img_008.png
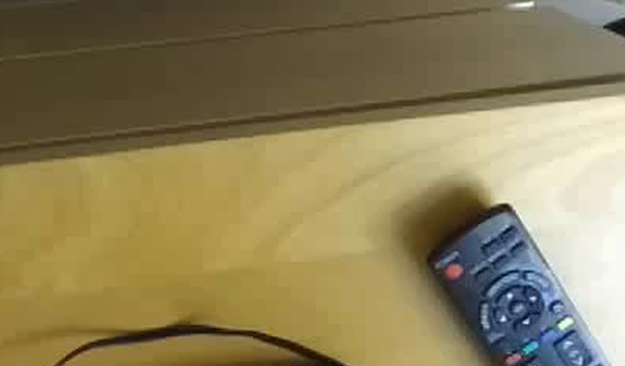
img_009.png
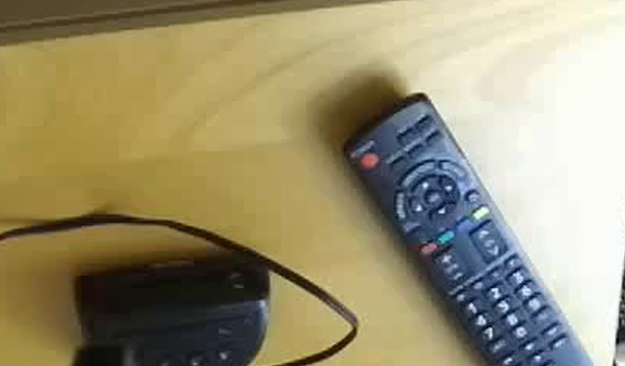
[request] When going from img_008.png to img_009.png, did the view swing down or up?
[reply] down
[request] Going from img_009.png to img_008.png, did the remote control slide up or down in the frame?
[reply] down
